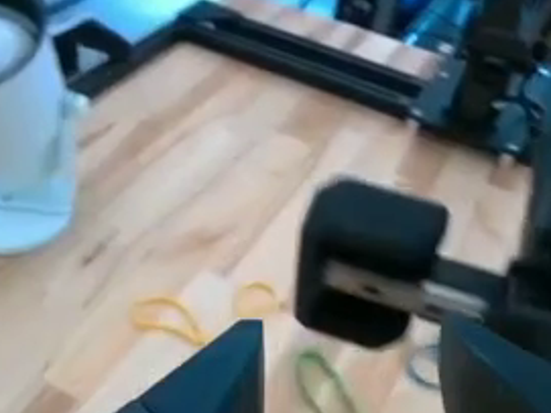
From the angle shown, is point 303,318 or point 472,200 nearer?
point 303,318

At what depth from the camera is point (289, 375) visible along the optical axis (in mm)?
467

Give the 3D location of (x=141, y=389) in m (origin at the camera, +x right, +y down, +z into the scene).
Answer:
(-0.090, 0.124, 0.444)

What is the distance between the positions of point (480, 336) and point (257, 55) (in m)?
0.741

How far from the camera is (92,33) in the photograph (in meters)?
0.722

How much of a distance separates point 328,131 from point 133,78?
228 mm

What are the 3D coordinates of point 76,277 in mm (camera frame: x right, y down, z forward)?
(-153, 55, 513)

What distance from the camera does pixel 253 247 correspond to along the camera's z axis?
0.564 meters

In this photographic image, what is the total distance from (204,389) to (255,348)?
0.016 m

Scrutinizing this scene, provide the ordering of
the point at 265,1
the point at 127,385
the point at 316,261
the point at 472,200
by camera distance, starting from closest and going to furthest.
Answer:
1. the point at 316,261
2. the point at 127,385
3. the point at 472,200
4. the point at 265,1

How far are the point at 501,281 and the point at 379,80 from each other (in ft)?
2.058

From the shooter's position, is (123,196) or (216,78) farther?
(216,78)

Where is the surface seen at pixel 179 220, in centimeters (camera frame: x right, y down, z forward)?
(-8.2, 1.3, 57.8)

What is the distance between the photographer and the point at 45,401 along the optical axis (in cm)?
42.8

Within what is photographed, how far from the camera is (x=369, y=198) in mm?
188

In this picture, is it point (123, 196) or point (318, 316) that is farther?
point (123, 196)

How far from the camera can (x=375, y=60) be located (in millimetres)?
841

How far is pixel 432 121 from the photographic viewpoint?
72.6 centimetres

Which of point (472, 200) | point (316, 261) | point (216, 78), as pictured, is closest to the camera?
point (316, 261)

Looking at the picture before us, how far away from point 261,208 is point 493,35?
0.931 feet

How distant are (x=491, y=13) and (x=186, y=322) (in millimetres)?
410

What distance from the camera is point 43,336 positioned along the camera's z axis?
1.531 ft

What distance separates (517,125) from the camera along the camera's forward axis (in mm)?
726
